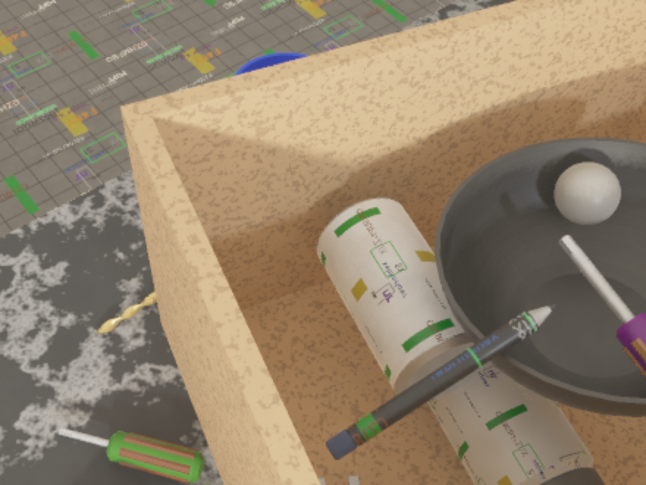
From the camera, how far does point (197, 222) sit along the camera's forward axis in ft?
1.33

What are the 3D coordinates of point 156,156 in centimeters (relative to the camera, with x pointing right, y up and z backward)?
(-8.7, 4.4, -43.1)

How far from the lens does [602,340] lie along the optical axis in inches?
19.80

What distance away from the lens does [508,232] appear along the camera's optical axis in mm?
537

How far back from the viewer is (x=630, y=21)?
1.863 ft

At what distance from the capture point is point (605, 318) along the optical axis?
51.4 centimetres

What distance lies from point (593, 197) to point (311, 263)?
21.1 cm

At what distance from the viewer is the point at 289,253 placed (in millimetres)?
603

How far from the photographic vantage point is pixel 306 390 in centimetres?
59.5

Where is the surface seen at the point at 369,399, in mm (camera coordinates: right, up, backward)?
(32, -111, -593)

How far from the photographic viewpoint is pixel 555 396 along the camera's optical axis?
42.2 cm
